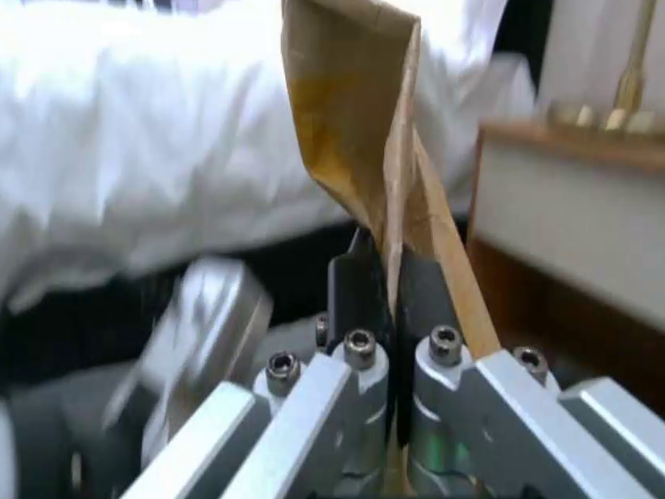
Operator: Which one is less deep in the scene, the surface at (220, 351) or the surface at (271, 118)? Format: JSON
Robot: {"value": "surface at (220, 351)"}
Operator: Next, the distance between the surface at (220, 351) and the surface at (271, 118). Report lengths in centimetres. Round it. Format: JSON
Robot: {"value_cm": 42}
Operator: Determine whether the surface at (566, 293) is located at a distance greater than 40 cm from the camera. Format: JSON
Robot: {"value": true}
